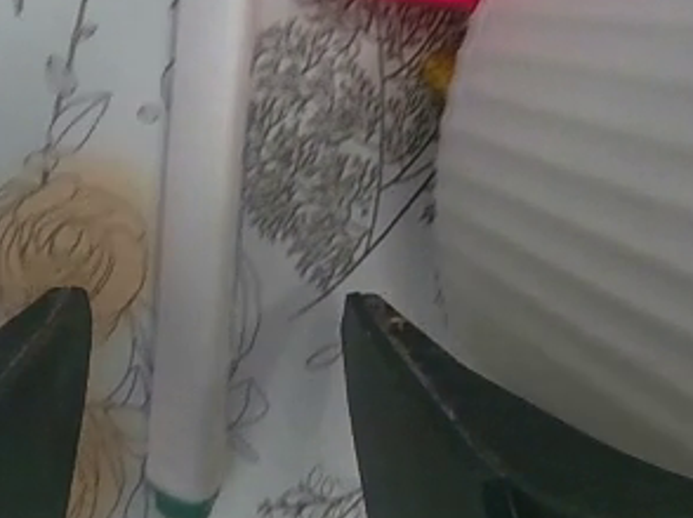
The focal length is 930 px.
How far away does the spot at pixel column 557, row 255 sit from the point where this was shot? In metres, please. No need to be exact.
0.11

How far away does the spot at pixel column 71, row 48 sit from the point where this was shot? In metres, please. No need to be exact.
0.14

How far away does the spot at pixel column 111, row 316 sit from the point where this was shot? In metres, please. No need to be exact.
0.15

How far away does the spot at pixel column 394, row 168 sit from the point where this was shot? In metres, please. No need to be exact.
0.16

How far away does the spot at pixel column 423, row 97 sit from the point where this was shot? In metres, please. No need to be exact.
0.16

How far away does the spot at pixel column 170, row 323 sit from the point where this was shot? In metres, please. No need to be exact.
0.15

